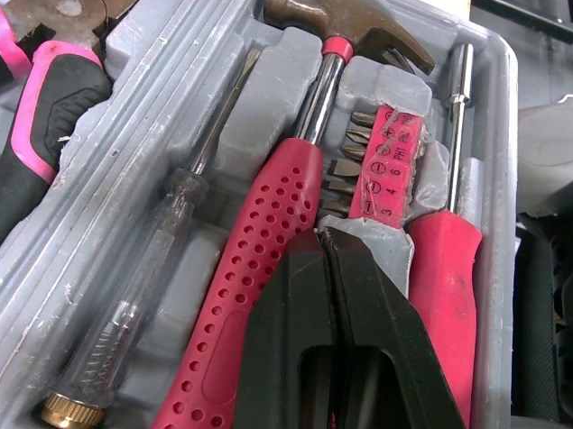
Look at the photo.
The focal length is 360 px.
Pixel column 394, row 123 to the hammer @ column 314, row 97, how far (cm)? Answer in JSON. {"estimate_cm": 2.9}
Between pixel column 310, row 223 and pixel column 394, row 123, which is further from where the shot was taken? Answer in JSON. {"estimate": "pixel column 394, row 123"}
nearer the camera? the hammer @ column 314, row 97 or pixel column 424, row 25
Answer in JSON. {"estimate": "hammer @ column 314, row 97"}
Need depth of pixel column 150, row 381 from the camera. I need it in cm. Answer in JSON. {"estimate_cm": 8.7}
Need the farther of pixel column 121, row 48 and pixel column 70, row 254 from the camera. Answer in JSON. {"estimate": "pixel column 121, row 48"}
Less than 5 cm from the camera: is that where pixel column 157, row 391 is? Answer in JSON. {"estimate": false}
